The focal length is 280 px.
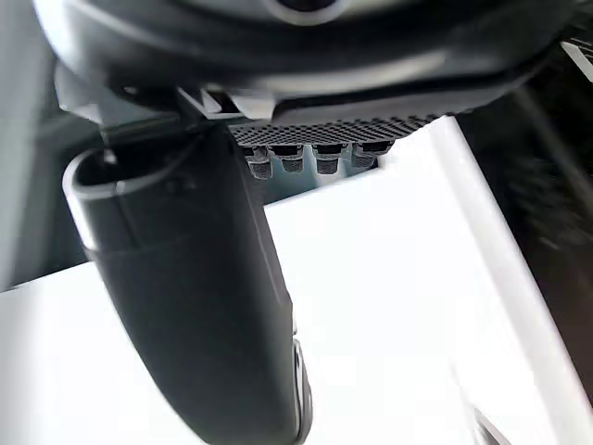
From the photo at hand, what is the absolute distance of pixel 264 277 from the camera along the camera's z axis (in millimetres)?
63

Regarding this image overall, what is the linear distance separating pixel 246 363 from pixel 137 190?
42 millimetres

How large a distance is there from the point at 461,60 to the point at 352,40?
19mm

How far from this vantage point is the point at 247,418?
0.224 feet

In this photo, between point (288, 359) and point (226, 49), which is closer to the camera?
point (226, 49)

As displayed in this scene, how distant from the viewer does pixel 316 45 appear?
0.139 ft

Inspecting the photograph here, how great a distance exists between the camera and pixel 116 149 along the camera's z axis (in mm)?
49

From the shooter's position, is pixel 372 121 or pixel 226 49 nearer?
pixel 226 49

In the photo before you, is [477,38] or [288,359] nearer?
[477,38]

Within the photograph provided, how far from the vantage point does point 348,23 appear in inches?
1.60

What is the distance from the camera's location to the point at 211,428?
0.220 ft

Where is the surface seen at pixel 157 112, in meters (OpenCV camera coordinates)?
(-0.024, -0.020, 0.048)

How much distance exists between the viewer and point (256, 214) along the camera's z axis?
0.061 metres

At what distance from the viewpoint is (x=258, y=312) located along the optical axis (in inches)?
2.42

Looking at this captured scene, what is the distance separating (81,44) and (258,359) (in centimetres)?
6.6

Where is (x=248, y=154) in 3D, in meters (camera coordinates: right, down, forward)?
(-0.020, -0.028, 0.105)

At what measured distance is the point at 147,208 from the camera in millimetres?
47

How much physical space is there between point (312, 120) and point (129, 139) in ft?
0.116

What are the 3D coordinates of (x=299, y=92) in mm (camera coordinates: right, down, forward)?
(0, -25, 51)

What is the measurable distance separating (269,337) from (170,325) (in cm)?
2.2

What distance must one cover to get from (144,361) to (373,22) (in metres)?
0.073
